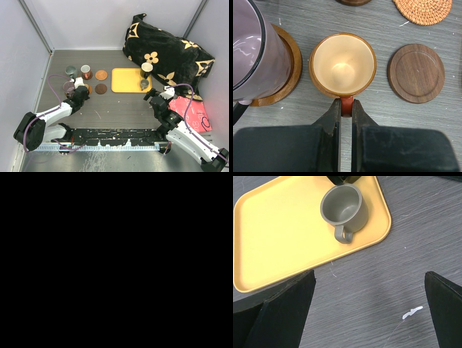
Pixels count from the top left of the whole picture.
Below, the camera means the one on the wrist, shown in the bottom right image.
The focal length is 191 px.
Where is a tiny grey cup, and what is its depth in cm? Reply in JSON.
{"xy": [343, 208], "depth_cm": 31.9}
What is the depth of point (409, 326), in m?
0.250
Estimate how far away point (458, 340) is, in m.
0.092
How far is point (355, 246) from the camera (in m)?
0.305
